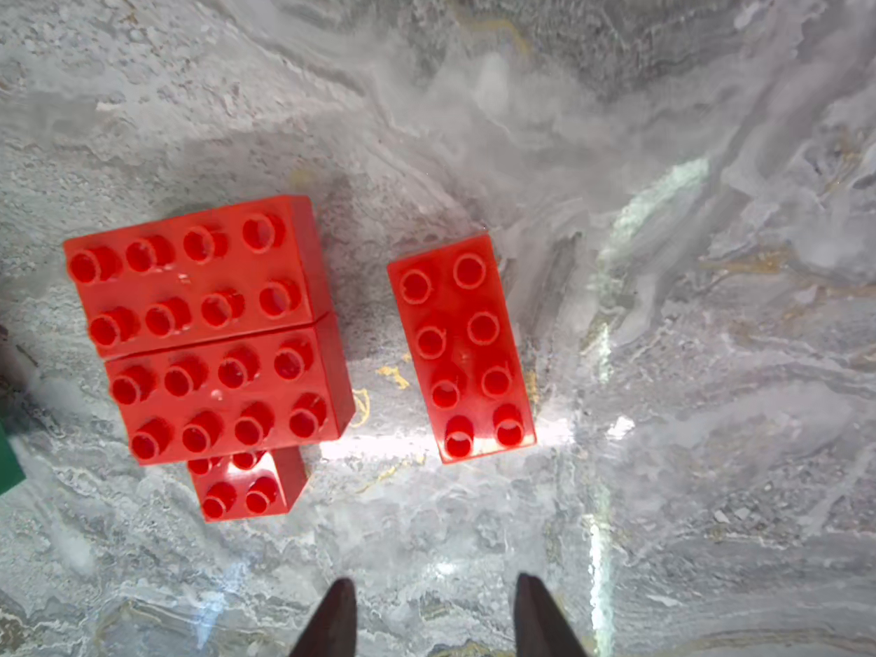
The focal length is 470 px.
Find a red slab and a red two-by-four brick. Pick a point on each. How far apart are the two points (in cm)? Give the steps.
Red slab: pixel (255, 392), depth: about 13.3 cm
Red two-by-four brick: pixel (447, 281), depth: about 13.9 cm
Gap in the image plane: about 6.2 cm
Depth gap = 13.9 - 13.3 = 0.6 cm
Total distance = sqrt(gap in the image plane^2 + depth gap^2) = sqrt(6.2^2 + 0.6^2) = 6.2 cm
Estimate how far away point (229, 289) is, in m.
0.127
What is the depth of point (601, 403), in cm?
16.4
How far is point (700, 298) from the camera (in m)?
0.153
